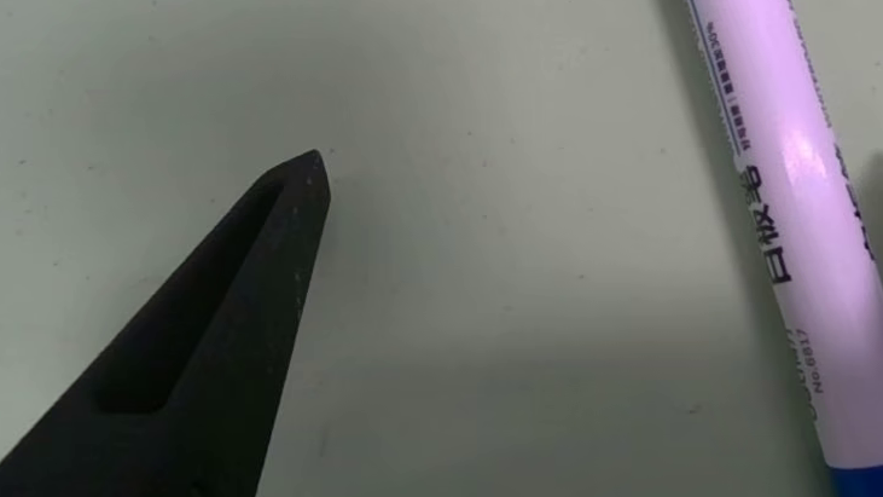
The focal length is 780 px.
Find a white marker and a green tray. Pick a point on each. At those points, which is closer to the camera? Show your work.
White marker: pixel (784, 159), depth ≈ 11.8 cm
Green tray: pixel (143, 1), depth ≈ 14.4 cm
Compare the depths: 11.8 < 14.4
Answer: white marker
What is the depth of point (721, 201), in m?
0.132
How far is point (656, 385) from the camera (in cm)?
12.8
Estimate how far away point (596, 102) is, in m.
0.136
